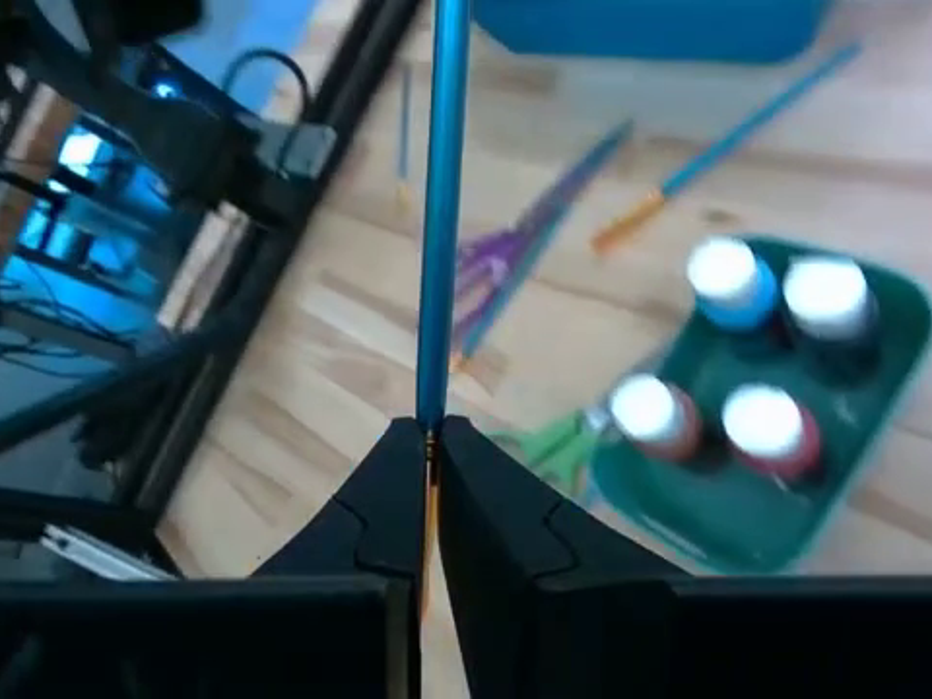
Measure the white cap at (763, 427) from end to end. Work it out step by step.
Real size ~ 2.8 cm
Opposite edges: (763, 385), (763, 457)
Size in the image = 457 - 385 = 72 px
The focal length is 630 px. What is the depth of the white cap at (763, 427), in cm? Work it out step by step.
Distance from the camera = focal length * real size / size in the image = 630 * 2.8 / 72 = 24.5 cm
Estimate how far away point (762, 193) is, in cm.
37.0
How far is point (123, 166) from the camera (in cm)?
258.4
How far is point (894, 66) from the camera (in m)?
0.347
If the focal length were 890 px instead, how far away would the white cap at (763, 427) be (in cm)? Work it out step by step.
Distance from the camera = focal length * real size / size in the image = 890 * 2.8 / 72 = 34.6 cm
